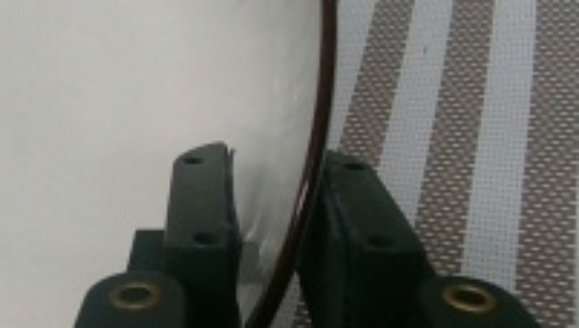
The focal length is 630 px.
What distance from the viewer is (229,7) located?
123 millimetres

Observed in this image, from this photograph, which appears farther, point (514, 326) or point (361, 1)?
point (361, 1)

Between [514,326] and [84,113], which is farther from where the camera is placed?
[84,113]

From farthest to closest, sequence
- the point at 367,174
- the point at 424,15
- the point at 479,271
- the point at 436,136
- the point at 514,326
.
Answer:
1. the point at 424,15
2. the point at 436,136
3. the point at 479,271
4. the point at 367,174
5. the point at 514,326

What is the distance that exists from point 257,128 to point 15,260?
8.0 cm

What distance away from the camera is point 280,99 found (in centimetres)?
10.5

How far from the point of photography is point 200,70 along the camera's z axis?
0.426 ft

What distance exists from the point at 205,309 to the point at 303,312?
2.87 inches

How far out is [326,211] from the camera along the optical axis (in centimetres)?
8.7

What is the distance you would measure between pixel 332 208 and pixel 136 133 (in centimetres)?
6.9

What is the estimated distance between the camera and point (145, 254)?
82mm

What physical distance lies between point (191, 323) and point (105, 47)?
9.6 centimetres

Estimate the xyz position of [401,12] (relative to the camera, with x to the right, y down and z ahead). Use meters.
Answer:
(0.033, -0.045, 0.194)

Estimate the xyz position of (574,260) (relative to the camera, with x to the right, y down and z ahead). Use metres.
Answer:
(0.061, 0.021, 0.141)

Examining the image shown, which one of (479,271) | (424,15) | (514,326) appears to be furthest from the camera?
(424,15)

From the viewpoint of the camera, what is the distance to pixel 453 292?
0.07 m

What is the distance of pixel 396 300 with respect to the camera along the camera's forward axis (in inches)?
2.96

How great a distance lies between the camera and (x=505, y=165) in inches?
6.20

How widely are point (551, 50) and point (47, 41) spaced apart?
134 mm

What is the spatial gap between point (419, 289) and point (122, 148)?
89 millimetres

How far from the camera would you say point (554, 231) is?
14.6 cm

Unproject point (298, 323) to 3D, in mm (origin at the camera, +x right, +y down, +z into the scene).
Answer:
(2, 36, 142)

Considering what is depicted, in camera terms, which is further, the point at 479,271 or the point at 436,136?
the point at 436,136
